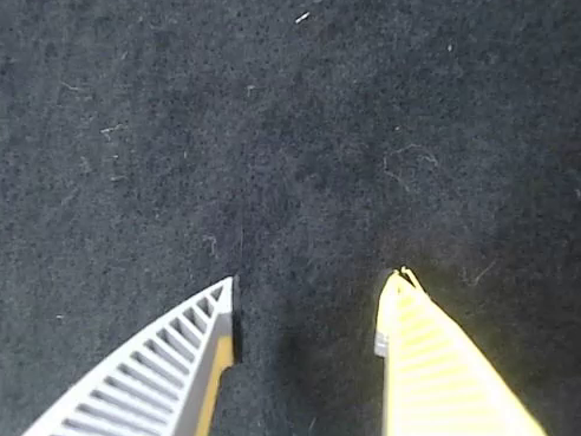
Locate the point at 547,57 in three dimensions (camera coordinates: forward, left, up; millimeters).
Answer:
(138, -64, 40)

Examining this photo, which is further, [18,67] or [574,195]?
[18,67]

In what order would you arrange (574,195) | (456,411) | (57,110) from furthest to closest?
1. (57,110)
2. (574,195)
3. (456,411)

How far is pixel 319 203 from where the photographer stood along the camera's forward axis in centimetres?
14.1

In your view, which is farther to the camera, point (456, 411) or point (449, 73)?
point (449, 73)

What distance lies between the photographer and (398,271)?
0.446 ft

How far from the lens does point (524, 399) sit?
0.421ft

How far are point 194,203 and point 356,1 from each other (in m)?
0.071

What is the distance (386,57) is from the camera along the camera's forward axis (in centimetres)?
14.4

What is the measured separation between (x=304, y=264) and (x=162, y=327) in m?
0.045

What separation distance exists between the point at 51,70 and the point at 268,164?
2.91 inches

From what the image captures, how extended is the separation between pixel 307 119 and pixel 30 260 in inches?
3.47

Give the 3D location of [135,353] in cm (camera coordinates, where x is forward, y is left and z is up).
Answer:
(10.0, 2.9, -2.5)

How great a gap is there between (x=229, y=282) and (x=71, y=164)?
0.062 metres

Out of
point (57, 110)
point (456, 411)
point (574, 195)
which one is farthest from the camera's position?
point (57, 110)

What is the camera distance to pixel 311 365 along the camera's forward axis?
13.6cm

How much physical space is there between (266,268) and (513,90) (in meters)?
0.077

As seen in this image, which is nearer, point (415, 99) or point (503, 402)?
point (503, 402)

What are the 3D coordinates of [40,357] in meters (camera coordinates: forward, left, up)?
(0.146, 0.069, -0.039)

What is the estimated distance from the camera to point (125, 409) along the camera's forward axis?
87 mm

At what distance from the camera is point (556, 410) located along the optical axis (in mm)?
127

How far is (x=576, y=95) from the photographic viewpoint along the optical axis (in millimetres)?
136

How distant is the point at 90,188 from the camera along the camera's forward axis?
0.151m
